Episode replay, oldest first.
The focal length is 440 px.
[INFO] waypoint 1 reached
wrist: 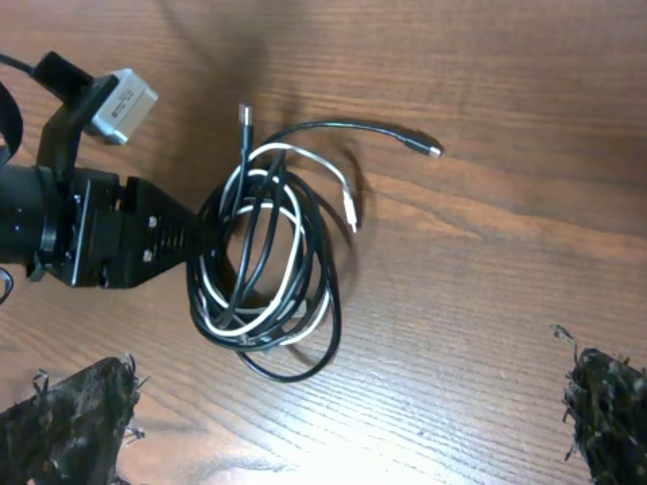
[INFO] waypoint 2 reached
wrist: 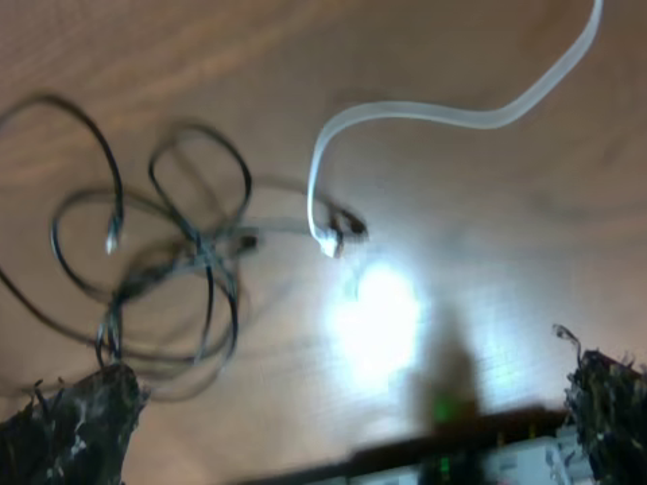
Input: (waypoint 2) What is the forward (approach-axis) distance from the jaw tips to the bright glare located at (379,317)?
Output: 25.6 centimeters
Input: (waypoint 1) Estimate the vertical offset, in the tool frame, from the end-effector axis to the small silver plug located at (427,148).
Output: 0.4 centimeters up
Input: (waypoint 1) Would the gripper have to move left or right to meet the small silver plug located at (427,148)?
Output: Right
